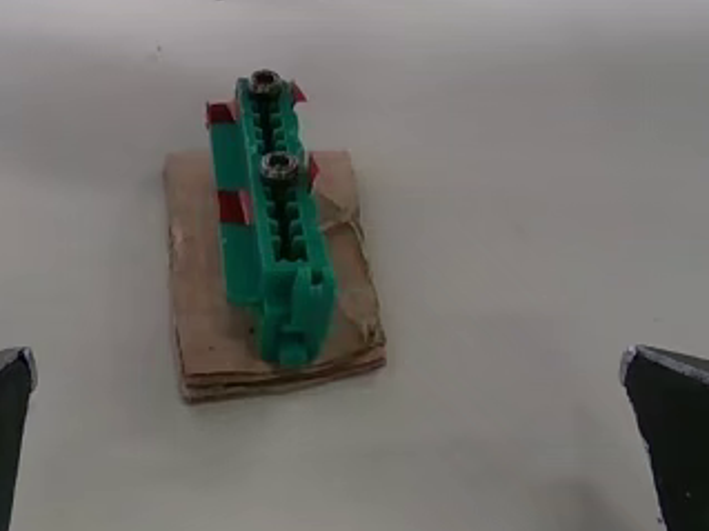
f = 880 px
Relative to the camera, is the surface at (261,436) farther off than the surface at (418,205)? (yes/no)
no
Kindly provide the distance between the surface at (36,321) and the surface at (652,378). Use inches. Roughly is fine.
~3 inches
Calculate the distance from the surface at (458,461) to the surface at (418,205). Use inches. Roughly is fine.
~2 inches
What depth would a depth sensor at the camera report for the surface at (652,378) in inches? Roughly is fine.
~4 inches
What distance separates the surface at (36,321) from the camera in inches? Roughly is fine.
~5 inches
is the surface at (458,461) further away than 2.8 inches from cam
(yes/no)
yes
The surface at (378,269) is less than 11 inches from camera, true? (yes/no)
yes
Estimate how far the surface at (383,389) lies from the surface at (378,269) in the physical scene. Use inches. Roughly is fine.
~1 inch
